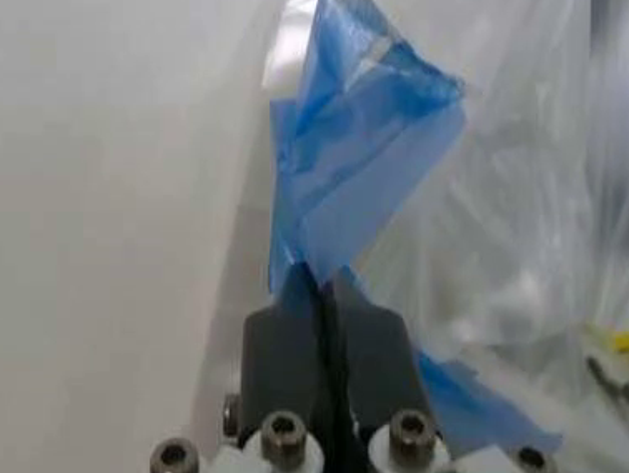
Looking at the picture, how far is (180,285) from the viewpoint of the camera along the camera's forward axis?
38.1 centimetres

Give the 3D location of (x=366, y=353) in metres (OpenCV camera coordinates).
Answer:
(0.011, 0.018, 0.111)

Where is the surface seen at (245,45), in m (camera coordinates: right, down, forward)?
(-0.045, -0.091, 0.351)

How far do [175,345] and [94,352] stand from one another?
59 millimetres

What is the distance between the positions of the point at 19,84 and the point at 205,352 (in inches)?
7.26

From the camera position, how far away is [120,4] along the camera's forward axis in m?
0.326

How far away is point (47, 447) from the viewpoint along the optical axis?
1.274 feet

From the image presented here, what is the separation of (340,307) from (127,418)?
0.325m

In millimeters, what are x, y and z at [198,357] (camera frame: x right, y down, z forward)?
(-87, 68, 397)

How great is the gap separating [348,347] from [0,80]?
301mm

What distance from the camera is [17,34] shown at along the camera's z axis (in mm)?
316

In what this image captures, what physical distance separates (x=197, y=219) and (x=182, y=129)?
4.8 cm

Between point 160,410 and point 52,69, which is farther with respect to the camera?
point 160,410

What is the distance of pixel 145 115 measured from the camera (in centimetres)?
34.6

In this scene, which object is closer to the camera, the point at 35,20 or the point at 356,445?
the point at 356,445

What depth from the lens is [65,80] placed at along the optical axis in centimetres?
32.9

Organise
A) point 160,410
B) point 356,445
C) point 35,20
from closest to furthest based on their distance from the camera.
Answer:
point 356,445 < point 35,20 < point 160,410

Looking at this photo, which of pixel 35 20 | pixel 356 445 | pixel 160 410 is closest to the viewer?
pixel 356 445

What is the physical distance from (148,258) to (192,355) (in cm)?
6.5

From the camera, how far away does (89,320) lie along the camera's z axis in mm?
371

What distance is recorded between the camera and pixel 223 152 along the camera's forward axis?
365 mm

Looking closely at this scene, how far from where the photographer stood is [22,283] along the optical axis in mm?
353

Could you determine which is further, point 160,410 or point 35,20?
point 160,410
